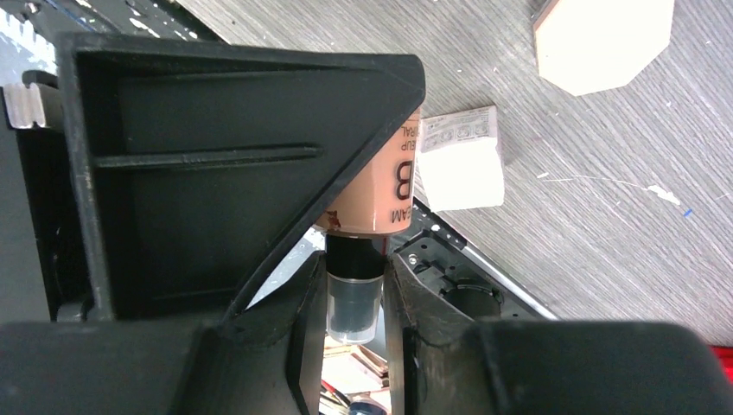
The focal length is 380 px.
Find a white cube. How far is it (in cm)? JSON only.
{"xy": [459, 155], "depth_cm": 25.3}
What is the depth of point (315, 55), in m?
0.092
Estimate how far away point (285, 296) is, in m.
0.094
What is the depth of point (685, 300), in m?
0.356
